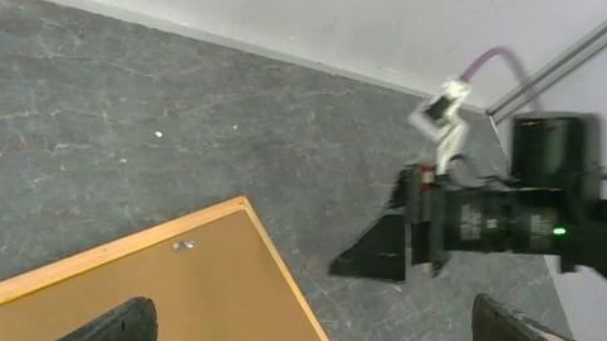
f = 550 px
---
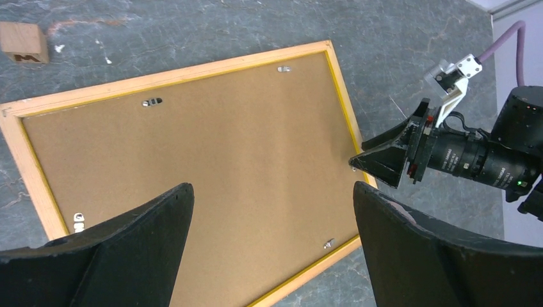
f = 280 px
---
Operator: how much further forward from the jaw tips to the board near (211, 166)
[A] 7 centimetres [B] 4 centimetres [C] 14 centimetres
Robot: C
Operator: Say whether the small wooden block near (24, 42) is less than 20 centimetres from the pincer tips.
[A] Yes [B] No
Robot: B
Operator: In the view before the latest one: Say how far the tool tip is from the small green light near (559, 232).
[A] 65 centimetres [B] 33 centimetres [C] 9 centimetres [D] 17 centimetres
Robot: B
